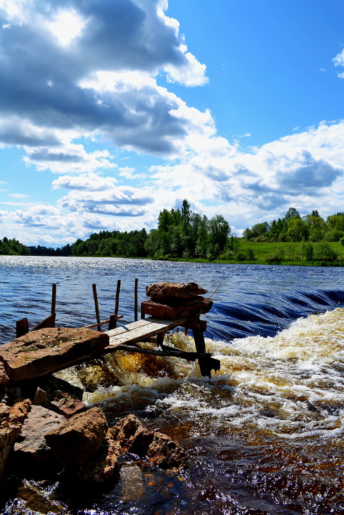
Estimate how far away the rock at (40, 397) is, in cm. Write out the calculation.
Endpoints: (39, 387), (33, 404)
Real size ~ 29.9 cm
Apparent size = sqrt((39 - 33)**2 + (404 - 387)**2) = 18 px
Focal length ~ 350 px
Distance = focal length * real size / apparent size = 350 * 29.9 / 18 = 581.4 cm
